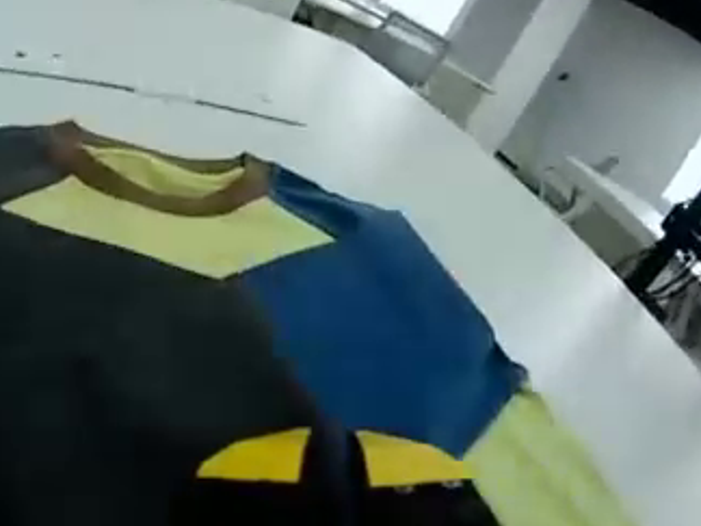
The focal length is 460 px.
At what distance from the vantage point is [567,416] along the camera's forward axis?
0.253m

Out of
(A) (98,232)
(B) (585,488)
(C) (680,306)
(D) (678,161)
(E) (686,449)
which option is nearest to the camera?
(A) (98,232)

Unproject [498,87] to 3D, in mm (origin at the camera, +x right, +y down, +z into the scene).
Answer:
(1444, -1666, 3997)

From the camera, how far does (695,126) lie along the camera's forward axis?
3.537m

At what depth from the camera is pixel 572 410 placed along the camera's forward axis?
262mm

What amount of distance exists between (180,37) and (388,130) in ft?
0.929

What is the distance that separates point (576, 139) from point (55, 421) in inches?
208.45

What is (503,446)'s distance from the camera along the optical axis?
8.01 inches

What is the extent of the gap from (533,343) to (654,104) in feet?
16.399

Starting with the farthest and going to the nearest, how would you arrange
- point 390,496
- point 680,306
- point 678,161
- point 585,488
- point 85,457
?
point 678,161, point 680,306, point 585,488, point 85,457, point 390,496

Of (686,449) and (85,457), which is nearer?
(85,457)

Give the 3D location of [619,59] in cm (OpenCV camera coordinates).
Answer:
(302.8, -220.1, 404.7)

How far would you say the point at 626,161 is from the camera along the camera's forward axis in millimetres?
4110

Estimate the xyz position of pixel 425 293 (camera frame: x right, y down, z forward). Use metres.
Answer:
(0.043, 0.017, 0.260)

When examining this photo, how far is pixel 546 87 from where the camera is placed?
4.706 metres

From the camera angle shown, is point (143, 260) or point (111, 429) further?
point (143, 260)

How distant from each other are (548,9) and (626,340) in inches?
170.33

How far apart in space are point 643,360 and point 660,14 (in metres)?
5.308

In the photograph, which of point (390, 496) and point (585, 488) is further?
point (585, 488)

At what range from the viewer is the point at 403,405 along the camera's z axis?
0.190 meters

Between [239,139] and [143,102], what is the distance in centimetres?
8.0

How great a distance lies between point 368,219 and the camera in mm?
299

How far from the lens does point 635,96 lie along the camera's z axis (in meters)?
3.980
